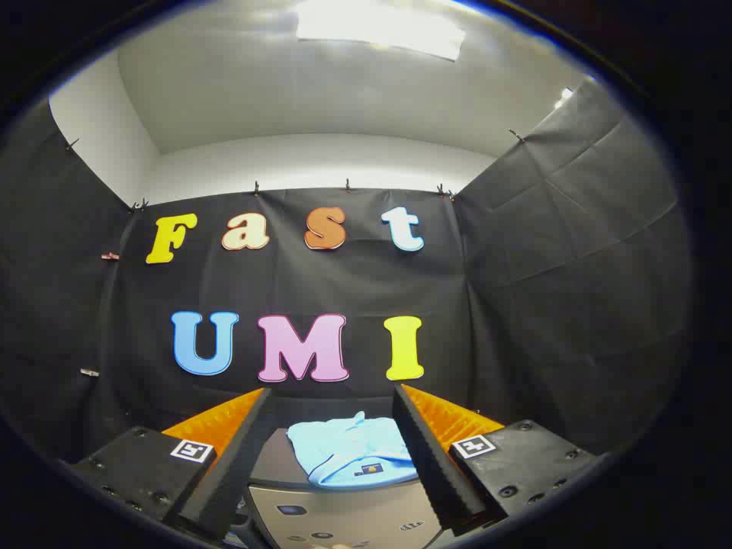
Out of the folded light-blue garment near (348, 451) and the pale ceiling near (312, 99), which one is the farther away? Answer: the pale ceiling
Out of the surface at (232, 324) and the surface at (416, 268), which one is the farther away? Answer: the surface at (416, 268)
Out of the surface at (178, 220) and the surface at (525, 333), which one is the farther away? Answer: the surface at (178, 220)
